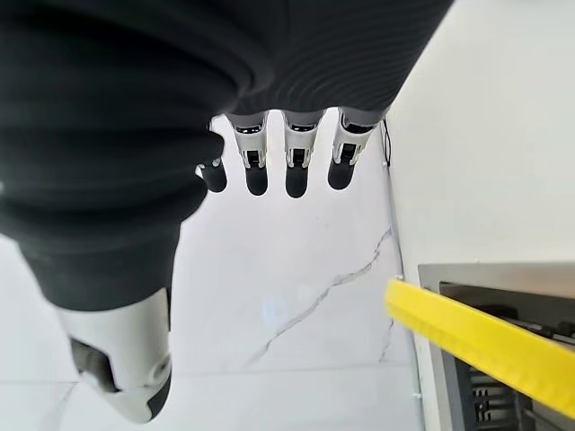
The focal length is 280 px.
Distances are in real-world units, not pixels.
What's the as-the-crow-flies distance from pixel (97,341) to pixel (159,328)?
14 millimetres
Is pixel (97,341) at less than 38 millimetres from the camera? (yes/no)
no
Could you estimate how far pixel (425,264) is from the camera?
460 millimetres
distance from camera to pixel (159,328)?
74 millimetres
